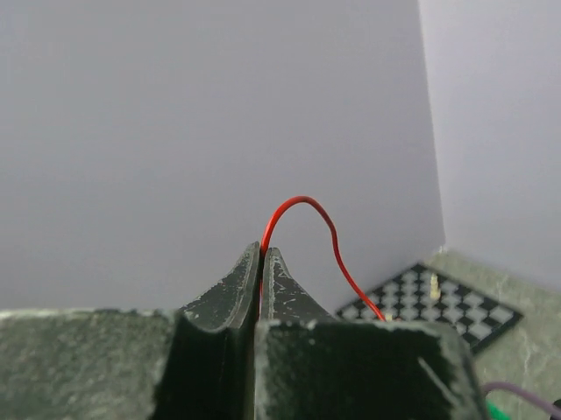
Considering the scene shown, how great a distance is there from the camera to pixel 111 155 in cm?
60.3

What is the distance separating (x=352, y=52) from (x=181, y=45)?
38.9 centimetres

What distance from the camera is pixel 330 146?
81.3 centimetres

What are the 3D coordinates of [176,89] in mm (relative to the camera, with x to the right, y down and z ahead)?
(-188, -225, 626)

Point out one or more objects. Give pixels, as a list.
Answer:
- red wire [301, 199]

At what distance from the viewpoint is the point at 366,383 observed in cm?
3.0

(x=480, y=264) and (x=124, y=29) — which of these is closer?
(x=124, y=29)

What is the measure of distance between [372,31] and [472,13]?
21.3 centimetres

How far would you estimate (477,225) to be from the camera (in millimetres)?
969

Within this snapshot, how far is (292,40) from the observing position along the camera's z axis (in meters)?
0.707

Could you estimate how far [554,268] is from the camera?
32.51 inches

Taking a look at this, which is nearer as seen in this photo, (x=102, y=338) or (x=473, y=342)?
(x=102, y=338)

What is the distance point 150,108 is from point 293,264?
469 mm

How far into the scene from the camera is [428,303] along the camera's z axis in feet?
2.883

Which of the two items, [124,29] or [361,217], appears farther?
[361,217]

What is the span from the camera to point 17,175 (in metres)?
0.546

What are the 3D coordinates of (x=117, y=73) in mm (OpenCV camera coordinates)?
(-275, -235, 577)

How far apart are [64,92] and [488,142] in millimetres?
913
